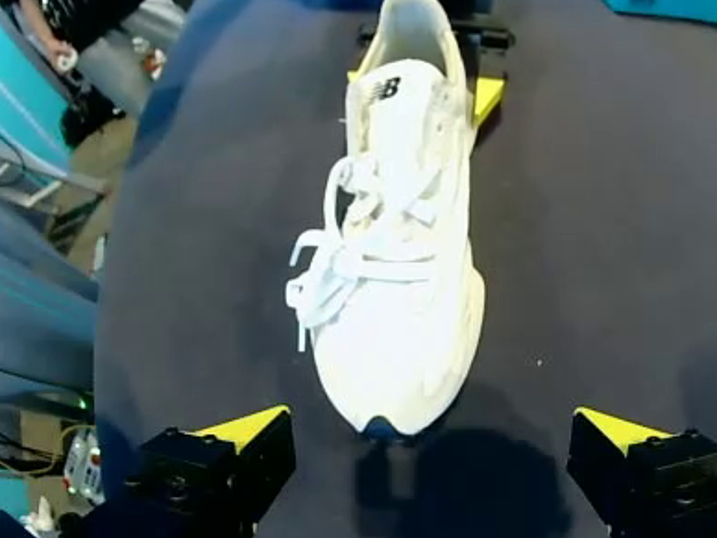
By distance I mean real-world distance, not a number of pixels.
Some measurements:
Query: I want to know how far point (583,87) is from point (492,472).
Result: about 34.4 cm
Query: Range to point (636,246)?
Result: about 23.4 cm
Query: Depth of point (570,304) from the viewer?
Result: about 23.5 cm
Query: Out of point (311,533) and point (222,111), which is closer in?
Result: point (311,533)
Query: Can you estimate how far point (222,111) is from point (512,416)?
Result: about 41.4 cm
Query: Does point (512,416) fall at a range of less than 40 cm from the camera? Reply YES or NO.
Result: YES
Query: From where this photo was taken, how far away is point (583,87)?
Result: about 29.8 cm
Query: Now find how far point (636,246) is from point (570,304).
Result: about 7.4 cm
